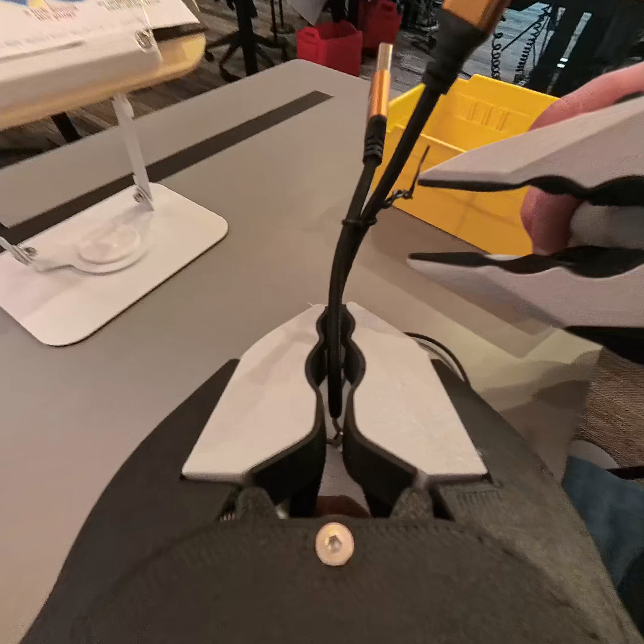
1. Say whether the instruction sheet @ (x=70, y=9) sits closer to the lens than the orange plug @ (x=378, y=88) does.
no
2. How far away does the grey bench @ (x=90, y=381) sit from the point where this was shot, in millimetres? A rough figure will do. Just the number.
277
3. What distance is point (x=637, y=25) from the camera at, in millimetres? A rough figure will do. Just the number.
1039
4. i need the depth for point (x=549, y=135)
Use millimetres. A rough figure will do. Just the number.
92
